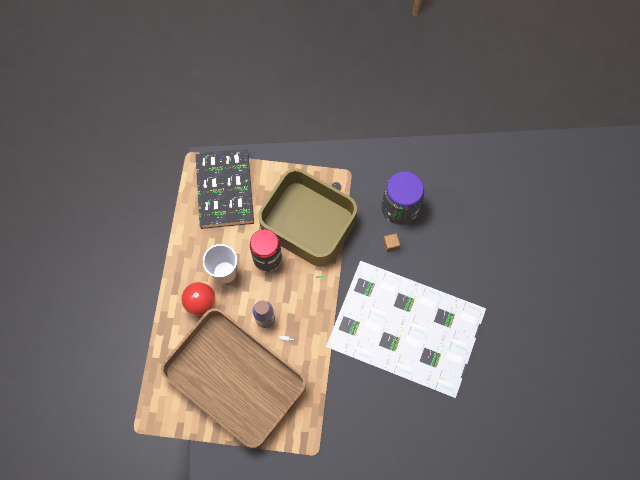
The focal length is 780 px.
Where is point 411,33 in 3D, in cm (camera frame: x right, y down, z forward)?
(32.3, -72.9, 275.6)

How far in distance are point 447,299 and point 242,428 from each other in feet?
1.725

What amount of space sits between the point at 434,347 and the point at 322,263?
0.306 metres

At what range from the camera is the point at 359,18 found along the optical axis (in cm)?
277.4

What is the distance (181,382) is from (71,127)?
1.306 metres

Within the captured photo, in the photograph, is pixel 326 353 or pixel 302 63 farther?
pixel 302 63

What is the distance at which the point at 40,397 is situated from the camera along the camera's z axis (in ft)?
7.736

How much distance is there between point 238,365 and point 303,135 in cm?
114.4

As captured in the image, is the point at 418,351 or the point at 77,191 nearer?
the point at 418,351

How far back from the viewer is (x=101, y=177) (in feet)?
8.470

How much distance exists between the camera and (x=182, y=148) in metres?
2.615

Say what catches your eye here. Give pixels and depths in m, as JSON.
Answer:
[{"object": "cup", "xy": [221, 263], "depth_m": 1.750}]

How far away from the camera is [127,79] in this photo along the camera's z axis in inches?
106.12

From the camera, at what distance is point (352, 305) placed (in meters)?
1.725

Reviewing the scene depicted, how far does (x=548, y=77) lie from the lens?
270.3 centimetres

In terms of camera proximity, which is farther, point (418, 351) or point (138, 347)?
point (138, 347)

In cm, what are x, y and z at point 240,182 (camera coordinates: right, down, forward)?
(-18.2, -13.2, 178.9)

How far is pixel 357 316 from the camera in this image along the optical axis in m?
1.717
